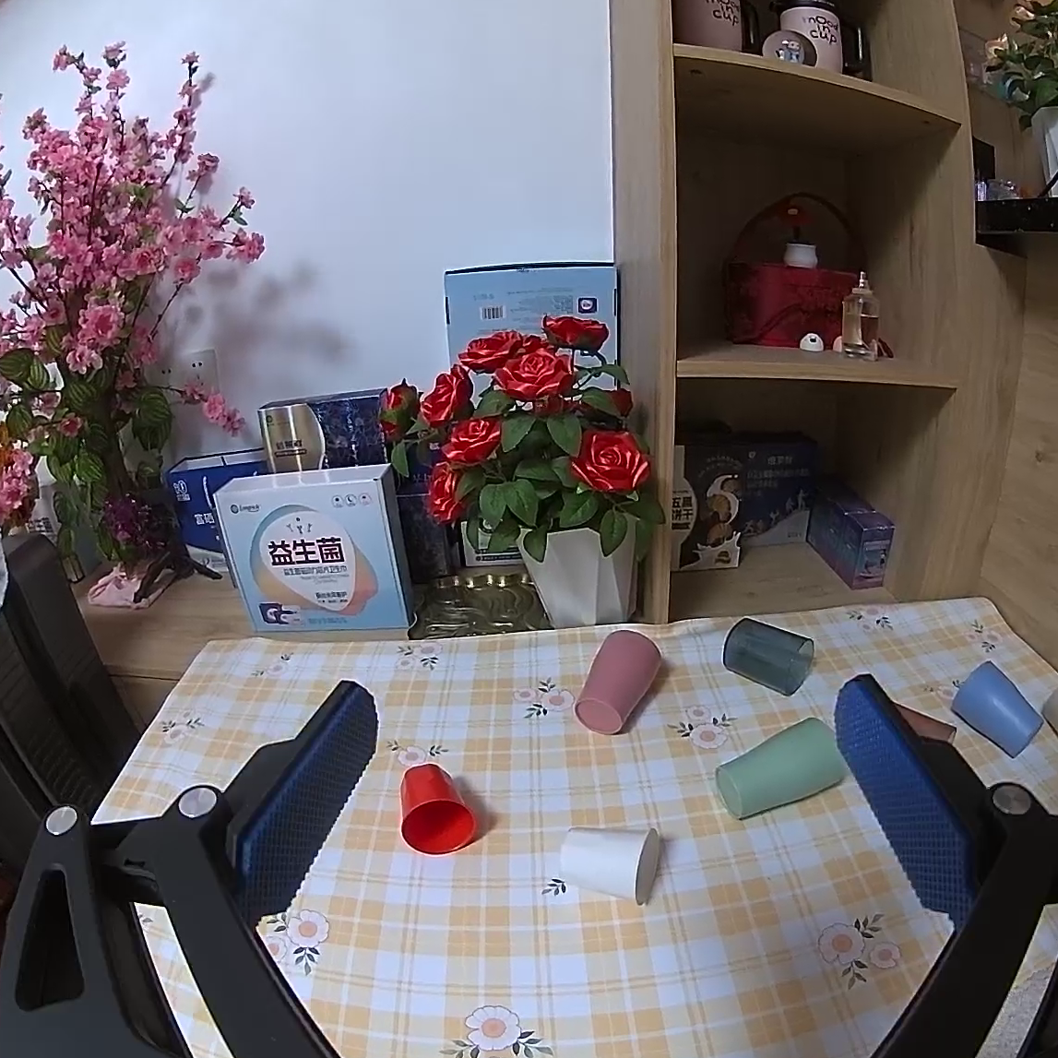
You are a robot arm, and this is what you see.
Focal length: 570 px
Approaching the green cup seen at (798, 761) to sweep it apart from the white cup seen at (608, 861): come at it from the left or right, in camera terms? left
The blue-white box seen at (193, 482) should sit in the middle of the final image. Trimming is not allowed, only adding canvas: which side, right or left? left
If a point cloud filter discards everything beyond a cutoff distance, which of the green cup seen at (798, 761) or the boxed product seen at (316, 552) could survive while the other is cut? the green cup
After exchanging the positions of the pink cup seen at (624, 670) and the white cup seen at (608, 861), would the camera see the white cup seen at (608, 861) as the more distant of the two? yes
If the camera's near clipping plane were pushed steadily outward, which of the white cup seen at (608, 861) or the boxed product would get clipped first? the white cup
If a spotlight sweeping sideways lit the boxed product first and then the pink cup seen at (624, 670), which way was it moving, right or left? right
